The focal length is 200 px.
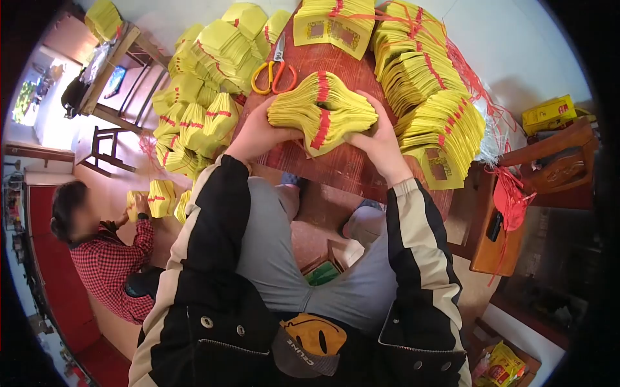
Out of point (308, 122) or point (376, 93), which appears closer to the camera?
point (308, 122)

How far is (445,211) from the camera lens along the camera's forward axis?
1.470 ft

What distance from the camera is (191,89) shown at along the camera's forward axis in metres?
0.72

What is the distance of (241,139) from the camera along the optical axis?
34.1cm

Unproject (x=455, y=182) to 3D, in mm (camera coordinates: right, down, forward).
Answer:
(329, -27, 339)

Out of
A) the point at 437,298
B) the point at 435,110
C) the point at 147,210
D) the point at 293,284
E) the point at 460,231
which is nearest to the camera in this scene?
the point at 437,298

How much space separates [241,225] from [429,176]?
0.45m

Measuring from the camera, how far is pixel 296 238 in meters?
0.92

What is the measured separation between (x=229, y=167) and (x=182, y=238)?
154 millimetres

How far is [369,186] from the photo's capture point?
1.466 feet

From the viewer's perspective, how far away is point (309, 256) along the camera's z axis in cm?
91.9

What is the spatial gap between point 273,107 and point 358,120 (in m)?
0.15

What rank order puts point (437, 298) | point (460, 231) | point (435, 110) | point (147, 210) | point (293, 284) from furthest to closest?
point (460, 231)
point (147, 210)
point (293, 284)
point (435, 110)
point (437, 298)

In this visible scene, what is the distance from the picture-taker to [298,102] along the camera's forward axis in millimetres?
317

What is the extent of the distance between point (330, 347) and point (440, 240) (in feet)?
0.82

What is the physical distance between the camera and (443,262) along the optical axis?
26.4 centimetres

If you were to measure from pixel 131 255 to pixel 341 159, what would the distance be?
899 millimetres

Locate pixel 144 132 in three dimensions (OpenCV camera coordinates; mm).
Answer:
(-1020, -400, 908)

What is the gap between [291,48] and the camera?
437 mm

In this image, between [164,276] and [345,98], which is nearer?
[164,276]

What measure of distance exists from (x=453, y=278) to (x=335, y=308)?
267 mm

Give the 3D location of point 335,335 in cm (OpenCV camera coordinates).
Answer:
(5.2, 23.2, 26.5)

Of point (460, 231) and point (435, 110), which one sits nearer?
point (435, 110)
